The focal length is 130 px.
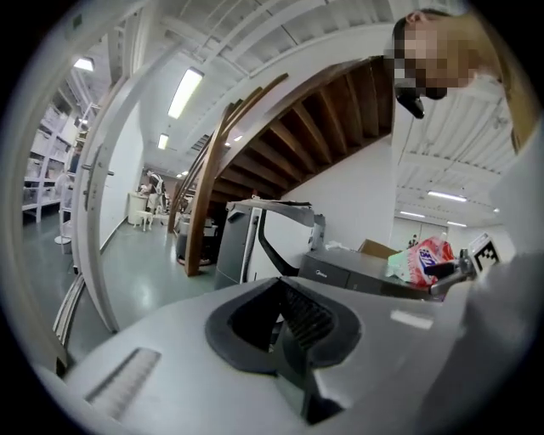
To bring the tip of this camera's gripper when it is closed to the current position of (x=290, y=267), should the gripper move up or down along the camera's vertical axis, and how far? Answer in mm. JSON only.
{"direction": "down", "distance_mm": 275}

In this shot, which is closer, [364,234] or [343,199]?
[364,234]

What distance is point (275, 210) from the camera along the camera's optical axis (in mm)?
817

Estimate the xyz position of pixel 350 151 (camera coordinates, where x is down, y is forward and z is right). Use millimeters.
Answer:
(-957, 1643, 1118)

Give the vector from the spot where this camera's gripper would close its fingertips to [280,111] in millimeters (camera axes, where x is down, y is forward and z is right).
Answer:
(-943, 808, 33)

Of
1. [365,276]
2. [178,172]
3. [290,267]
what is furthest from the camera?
[178,172]

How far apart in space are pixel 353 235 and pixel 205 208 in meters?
1.944

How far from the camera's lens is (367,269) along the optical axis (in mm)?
428

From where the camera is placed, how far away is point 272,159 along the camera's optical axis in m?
1.458

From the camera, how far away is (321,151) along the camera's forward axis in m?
1.526

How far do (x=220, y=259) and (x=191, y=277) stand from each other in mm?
825

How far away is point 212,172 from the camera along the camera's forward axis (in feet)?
4.580

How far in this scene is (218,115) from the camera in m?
1.747

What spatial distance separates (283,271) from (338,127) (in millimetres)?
1588

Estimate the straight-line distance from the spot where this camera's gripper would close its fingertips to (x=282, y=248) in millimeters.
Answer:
683

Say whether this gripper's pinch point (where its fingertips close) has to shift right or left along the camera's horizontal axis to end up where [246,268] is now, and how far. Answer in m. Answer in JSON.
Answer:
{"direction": "left", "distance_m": 0.213}

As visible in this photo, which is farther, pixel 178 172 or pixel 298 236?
pixel 178 172

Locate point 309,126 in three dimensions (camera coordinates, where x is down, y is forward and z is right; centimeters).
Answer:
(-92.2, 113.9, 34.8)

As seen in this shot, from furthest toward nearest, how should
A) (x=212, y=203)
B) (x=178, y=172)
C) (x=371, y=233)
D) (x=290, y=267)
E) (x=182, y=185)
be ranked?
(x=178, y=172)
(x=182, y=185)
(x=212, y=203)
(x=371, y=233)
(x=290, y=267)

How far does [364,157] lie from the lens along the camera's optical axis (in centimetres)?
156.4

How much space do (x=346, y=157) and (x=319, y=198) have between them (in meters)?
0.760

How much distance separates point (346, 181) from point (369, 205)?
47.2cm

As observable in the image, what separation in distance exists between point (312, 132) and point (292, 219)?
1047 mm

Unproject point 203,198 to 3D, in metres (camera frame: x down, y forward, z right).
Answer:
(-0.198, 1.375, -0.850)

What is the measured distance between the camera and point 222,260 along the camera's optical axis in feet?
3.111

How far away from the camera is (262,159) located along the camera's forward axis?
149.7 centimetres

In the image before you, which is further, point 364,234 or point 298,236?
point 364,234
